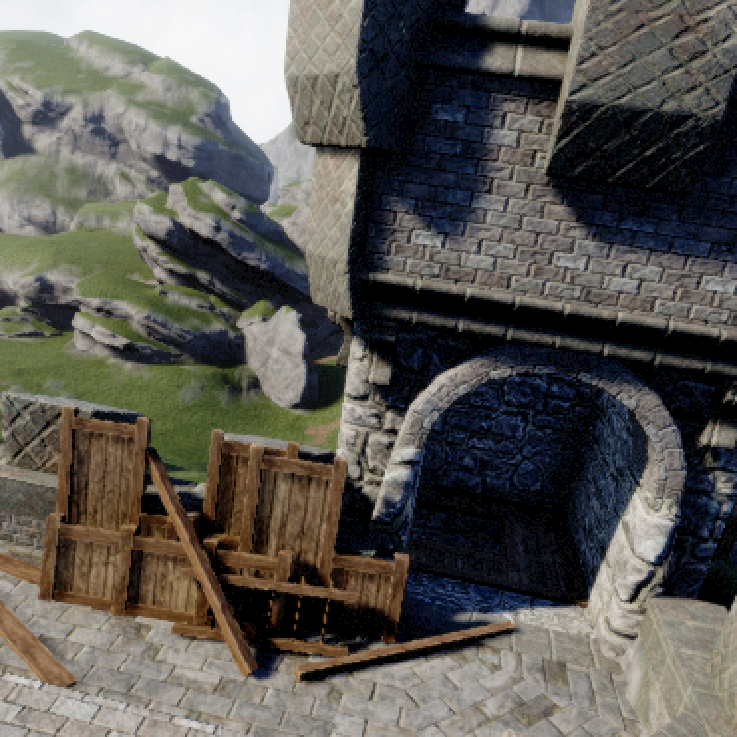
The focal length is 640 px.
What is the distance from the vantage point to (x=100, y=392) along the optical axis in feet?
168

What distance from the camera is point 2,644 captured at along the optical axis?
6.83 m

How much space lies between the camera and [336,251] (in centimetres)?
710

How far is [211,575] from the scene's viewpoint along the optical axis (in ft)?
23.8

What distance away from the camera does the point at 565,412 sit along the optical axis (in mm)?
11619

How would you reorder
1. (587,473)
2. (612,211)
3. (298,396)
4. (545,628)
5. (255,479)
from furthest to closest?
1. (298,396)
2. (587,473)
3. (545,628)
4. (255,479)
5. (612,211)

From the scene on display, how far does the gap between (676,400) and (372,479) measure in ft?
12.4

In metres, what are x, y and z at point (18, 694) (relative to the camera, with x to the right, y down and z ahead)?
(-2.89, 2.70, 4.98)

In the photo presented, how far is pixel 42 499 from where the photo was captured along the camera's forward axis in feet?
27.4

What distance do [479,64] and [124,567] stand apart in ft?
22.2

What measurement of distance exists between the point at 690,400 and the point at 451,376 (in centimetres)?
275

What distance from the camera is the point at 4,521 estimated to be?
8.55m

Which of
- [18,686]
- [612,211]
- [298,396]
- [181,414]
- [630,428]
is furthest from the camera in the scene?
[298,396]

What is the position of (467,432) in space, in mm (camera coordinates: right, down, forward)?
(1890, 1252, 12046)

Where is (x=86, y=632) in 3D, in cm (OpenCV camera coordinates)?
(-332, 312, 717)

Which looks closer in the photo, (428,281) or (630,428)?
(428,281)

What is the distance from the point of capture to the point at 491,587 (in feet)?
30.5

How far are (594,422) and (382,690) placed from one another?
640 cm

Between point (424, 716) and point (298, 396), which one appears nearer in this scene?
point (424, 716)

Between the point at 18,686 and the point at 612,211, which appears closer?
the point at 18,686

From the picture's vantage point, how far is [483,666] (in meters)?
7.52

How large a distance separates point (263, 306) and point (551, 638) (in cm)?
5718

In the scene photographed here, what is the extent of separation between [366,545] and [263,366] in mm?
53346
